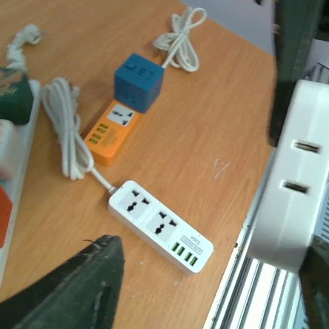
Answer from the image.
Which way should I jog the tool to line it up with the orange plastic strip at [109, 124], left or right? The side of the gripper that the orange plastic strip at [109, 124] is on is the left.
Estimate how much forward motion is left before the fingertips draw level with the orange plastic strip at [109, 124]. Report lengths in millimeters. In the gripper's forward direction, the gap from the tips to the orange plastic strip at [109, 124] measures 349 mm.
